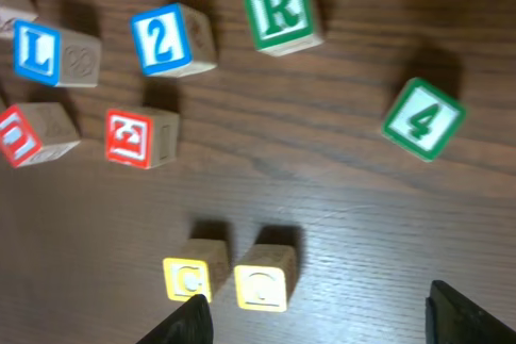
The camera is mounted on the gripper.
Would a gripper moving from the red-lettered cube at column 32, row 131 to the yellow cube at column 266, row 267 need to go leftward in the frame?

No

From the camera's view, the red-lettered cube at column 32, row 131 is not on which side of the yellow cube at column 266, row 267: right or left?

Right

